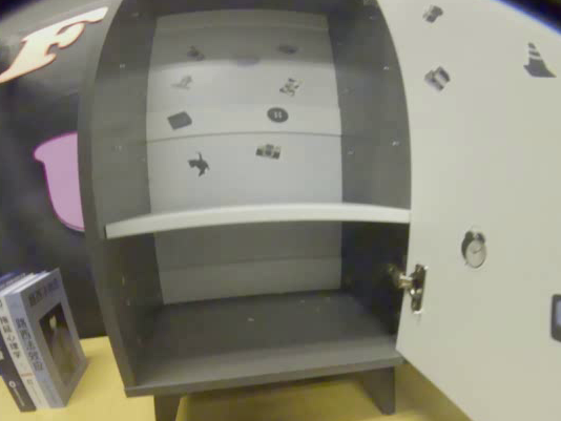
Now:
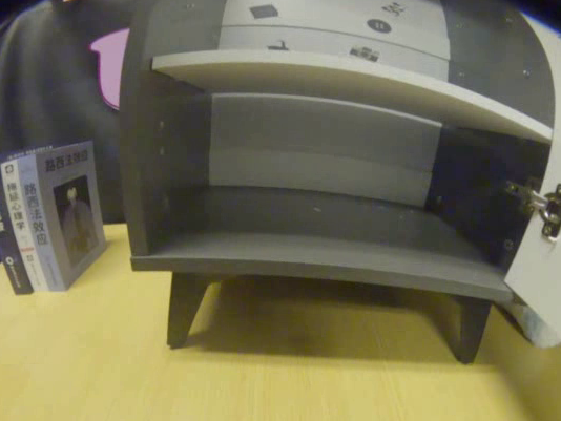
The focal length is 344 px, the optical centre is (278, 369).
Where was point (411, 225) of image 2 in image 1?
[326, 315]
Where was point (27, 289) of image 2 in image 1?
[31, 407]
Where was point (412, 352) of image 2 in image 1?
[344, 414]
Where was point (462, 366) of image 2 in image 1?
[386, 417]
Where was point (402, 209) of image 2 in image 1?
[320, 298]
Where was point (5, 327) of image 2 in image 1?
out of view
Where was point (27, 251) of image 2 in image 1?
[27, 376]
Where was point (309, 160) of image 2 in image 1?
[237, 271]
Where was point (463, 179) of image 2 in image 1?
[361, 264]
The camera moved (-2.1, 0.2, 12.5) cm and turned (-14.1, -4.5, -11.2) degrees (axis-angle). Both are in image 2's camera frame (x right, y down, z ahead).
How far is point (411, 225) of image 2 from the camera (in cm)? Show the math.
Same point in image 1: (326, 315)
Lens distortion: too large to triangulate
Depth ≈ 37.9 cm
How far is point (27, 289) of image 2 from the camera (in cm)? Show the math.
Same point in image 1: (31, 407)
Lens distortion: too large to triangulate
Depth ≈ 42.4 cm
